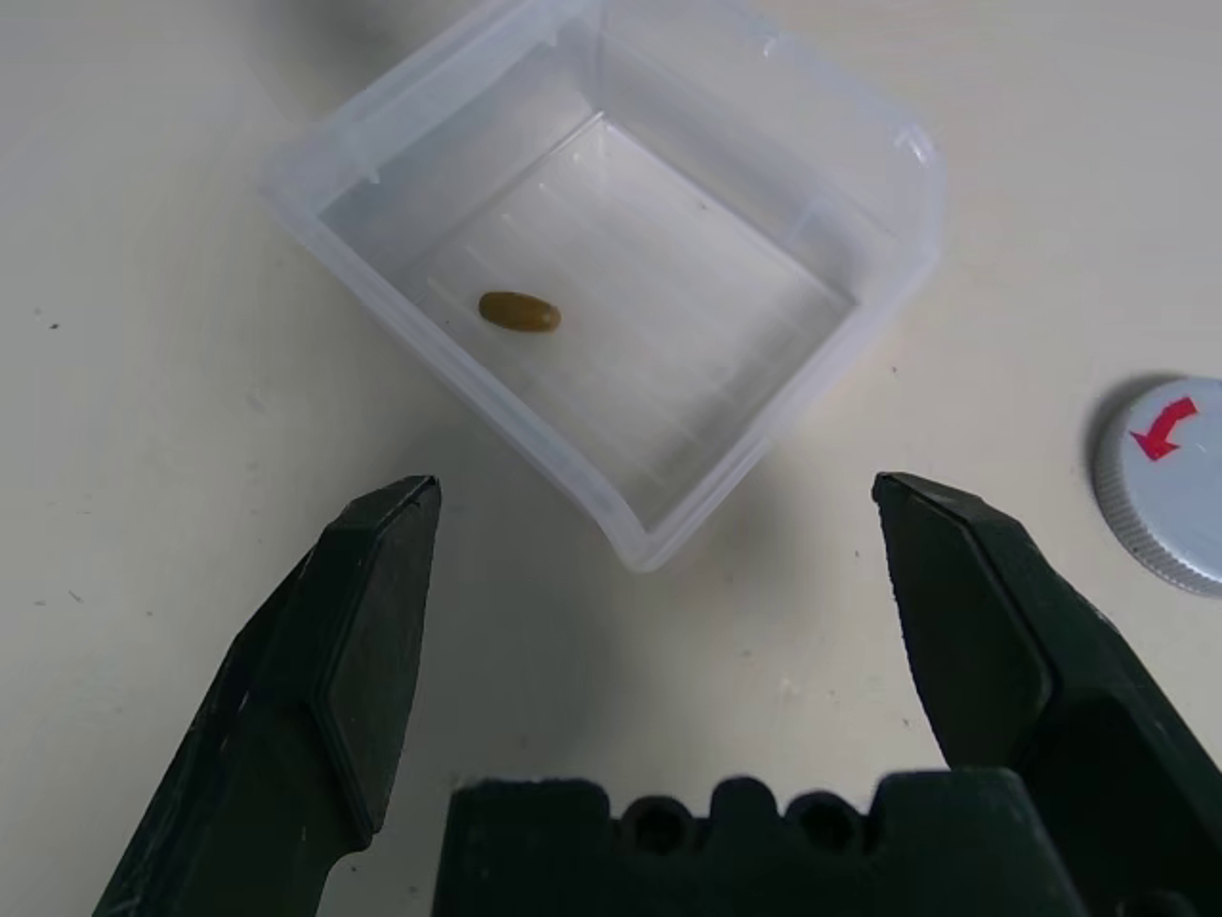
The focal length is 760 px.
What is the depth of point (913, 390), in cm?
17.7
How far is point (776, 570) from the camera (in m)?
0.163
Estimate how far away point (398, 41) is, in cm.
21.9
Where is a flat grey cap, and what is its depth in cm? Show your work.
Pixel: (1163, 476)
Endpoints: (1156, 384), (1156, 574)
Span in pixels = 574 - 384 = 190 px
Real span ≈ 4.4 cm
Depth = focal length * real span / span in pixels = 760 * 4.4 / 190 = 17.6 cm
